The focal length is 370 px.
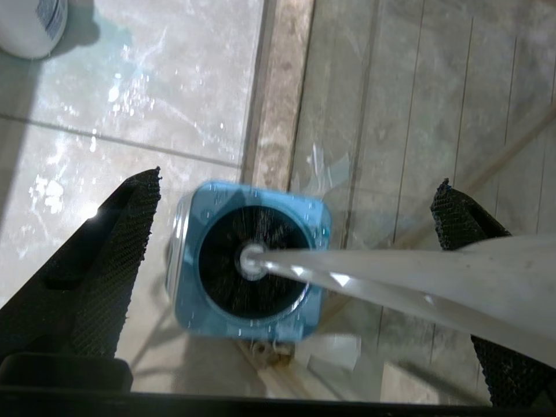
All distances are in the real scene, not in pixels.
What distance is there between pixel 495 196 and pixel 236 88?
1.246 feet

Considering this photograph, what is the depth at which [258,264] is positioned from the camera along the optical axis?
0.239 meters

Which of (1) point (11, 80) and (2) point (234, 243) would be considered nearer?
(2) point (234, 243)

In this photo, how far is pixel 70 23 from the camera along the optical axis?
363 millimetres

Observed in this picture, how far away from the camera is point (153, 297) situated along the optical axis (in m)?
0.384

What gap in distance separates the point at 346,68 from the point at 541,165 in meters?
0.341

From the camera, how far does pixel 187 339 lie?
1.304ft

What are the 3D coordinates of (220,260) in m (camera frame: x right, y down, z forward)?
(-0.038, 0.034, 0.241)

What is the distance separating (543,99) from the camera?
56.7 centimetres

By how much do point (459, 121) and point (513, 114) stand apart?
0.103m

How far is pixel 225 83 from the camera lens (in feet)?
1.384

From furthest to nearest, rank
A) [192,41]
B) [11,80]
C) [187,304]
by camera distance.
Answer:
[192,41] → [11,80] → [187,304]

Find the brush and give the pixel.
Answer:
(439, 284)

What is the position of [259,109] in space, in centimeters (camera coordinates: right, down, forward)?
(-2.1, -10.6, 39.6)

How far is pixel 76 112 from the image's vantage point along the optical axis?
1.187ft

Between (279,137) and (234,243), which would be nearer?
(234,243)

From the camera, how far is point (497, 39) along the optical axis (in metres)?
0.541

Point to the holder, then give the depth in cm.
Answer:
(250, 261), 24.2 cm

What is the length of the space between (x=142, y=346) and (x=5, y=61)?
1.024 ft
